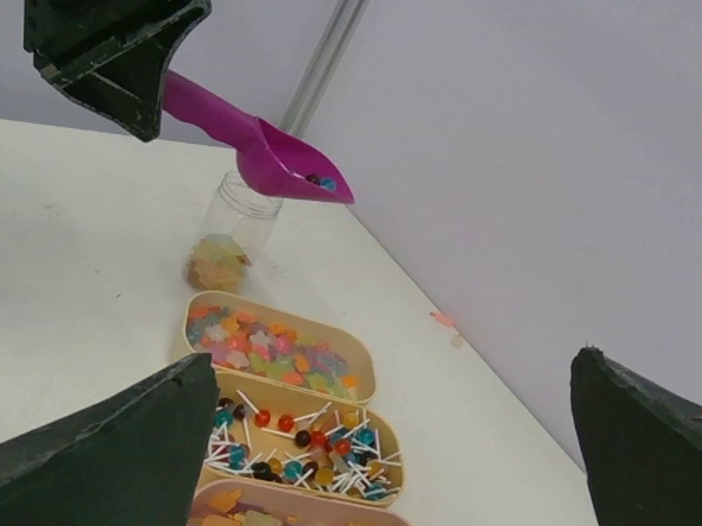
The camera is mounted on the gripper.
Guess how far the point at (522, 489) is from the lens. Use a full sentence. The point at (522, 489) lies at roughly 24 inches from the camera.
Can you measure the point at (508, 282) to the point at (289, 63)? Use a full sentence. From the point at (508, 282) to the point at (289, 63) it is 20 inches.
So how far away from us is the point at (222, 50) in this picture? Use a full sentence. The point at (222, 50) appears at a camera distance of 35 inches.
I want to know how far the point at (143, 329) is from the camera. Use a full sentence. Relative to the camera, the point at (143, 329) sits at a depth of 22 inches.
